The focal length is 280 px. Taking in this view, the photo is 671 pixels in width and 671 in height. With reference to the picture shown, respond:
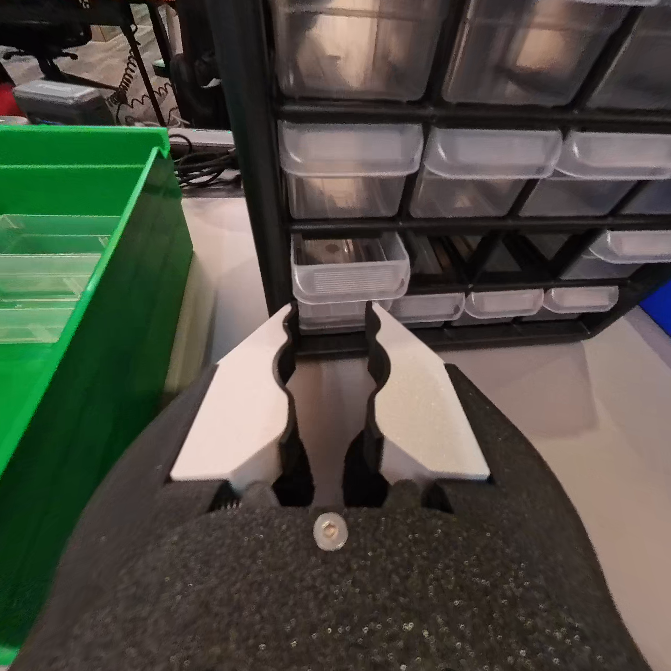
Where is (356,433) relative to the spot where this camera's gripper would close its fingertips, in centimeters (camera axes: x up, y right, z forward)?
(-8.0, 1.4, 3.8)

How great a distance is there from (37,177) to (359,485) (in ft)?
1.11

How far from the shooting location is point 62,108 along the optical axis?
0.29 metres

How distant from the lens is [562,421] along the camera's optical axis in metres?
0.20

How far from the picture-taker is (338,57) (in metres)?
0.09

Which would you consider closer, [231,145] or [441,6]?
[441,6]

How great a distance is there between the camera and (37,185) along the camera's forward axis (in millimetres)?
229

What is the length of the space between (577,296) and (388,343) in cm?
18.3

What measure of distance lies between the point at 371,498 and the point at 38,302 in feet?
1.01

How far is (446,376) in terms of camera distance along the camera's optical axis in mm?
90

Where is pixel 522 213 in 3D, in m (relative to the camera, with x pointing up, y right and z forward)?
(0.064, 0.099, 0.148)

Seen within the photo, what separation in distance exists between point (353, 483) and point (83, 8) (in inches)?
97.13

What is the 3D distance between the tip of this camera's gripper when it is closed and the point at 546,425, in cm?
17.7

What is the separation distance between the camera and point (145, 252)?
17.2 cm

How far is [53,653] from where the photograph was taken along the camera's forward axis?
40 millimetres

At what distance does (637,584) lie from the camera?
0.493ft

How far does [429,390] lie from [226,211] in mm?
341

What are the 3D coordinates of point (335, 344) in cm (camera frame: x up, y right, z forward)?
(-0.7, 0.0, 20.7)

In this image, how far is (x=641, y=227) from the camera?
162 mm

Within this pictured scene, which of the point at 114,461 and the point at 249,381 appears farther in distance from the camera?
the point at 114,461

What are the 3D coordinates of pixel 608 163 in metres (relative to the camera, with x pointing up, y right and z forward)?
(0.073, 0.115, 0.119)

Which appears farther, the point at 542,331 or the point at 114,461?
the point at 542,331

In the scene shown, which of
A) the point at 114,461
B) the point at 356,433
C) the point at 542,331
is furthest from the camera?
the point at 542,331

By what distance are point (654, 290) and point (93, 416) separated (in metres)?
0.34

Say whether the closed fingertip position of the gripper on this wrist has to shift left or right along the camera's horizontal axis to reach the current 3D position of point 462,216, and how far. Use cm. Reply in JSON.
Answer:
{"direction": "right", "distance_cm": 6.6}

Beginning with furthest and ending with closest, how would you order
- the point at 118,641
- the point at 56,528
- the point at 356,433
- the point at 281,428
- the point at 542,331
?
the point at 542,331, the point at 356,433, the point at 56,528, the point at 281,428, the point at 118,641

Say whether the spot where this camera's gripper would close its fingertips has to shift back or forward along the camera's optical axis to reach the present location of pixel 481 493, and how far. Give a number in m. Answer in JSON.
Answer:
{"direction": "back", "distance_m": 0.093}
